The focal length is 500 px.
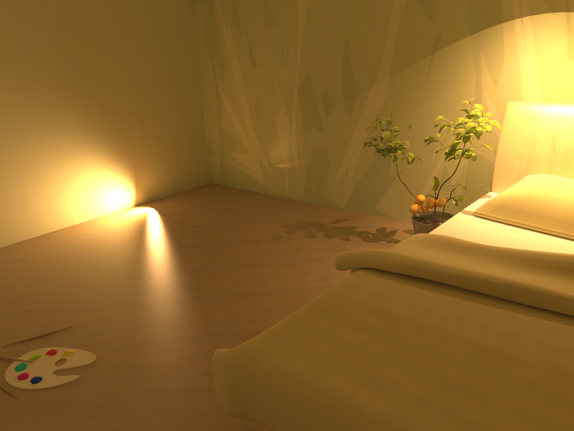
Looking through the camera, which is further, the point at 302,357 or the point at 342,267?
the point at 342,267

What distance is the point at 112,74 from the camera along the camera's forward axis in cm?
402

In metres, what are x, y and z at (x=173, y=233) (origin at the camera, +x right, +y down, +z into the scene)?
(-0.84, 0.13, 3.68)

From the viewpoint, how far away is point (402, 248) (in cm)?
214

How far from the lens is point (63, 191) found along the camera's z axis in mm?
3877

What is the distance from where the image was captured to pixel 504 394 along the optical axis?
124 centimetres

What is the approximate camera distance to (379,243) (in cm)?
330

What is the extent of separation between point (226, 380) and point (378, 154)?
253cm

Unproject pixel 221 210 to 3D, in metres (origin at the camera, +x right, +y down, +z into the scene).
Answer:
(-0.55, -0.04, 4.14)

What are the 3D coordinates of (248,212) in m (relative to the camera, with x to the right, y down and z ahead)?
(-0.31, -0.02, 4.05)

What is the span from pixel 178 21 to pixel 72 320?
2.92 m

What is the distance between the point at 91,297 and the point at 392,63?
242cm

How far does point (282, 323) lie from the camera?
1.61m

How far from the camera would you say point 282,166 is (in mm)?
4311

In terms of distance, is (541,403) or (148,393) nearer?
(541,403)

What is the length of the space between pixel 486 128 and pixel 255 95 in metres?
2.19

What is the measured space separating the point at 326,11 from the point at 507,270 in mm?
2454

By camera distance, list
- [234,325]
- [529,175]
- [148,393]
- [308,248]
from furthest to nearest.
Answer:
1. [308,248]
2. [529,175]
3. [234,325]
4. [148,393]

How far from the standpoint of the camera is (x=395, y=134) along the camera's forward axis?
2972 millimetres

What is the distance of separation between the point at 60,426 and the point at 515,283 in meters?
1.69

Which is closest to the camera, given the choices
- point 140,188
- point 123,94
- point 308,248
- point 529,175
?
point 529,175

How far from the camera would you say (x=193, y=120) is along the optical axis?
4708 mm
